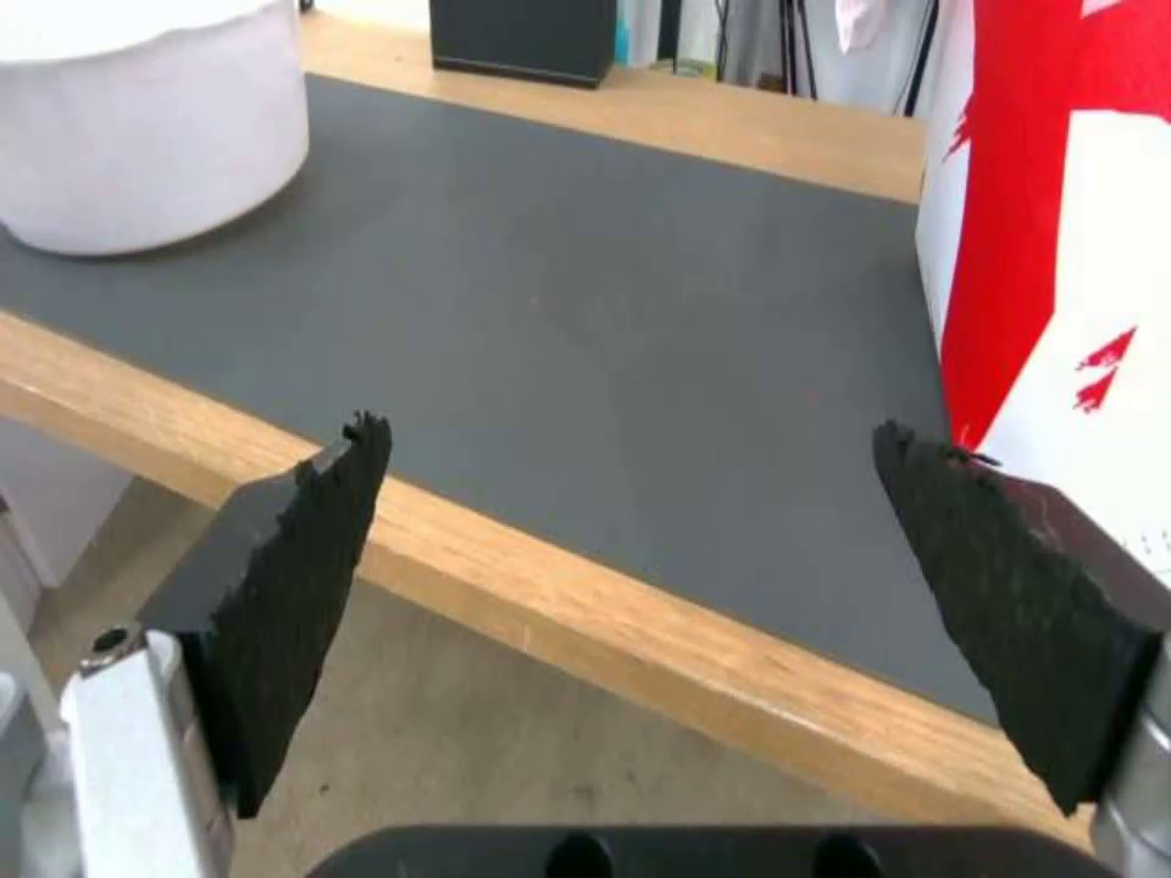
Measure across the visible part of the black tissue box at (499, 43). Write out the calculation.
Actual size: about 21.5 cm
Opposite edges: (432, 43), (614, 43)
Size in pixels = 614 - 432 = 182 px
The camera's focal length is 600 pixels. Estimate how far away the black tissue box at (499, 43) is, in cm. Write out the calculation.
Distance from the camera = focal length * actual size / size in pixels = 600 * 21.5 / 182 = 70.9 cm
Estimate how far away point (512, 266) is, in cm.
39.3
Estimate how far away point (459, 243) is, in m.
0.414
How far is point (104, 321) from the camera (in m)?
0.333
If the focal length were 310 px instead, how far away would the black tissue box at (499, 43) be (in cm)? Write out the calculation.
Distance from the camera = focal length * actual size / size in pixels = 310 * 21.5 / 182 = 36.6 cm
